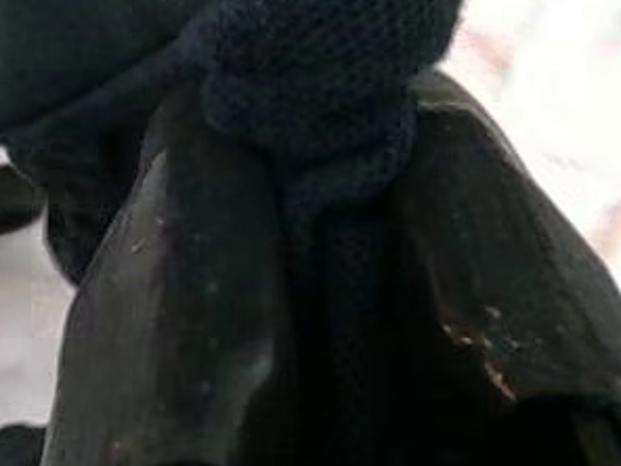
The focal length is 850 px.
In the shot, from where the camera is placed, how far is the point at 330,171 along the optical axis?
0.216 feet

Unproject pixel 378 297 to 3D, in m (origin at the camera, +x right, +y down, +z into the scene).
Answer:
(0.005, 0.005, 0.066)

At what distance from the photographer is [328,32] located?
0.202ft

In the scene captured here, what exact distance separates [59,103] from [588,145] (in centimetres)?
85.3

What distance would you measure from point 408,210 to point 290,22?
1.7cm

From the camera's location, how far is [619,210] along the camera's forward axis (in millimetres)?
891

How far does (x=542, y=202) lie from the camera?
6.6cm

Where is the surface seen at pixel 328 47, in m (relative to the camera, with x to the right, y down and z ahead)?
(0.001, -0.014, 0.062)

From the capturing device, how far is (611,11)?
931 millimetres

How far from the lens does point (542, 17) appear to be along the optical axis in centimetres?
91.7

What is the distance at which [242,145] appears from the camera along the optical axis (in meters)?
0.068

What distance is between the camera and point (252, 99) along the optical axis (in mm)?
65

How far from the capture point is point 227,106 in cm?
6.7

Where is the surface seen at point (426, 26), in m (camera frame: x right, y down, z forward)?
(0.009, -0.016, 0.065)
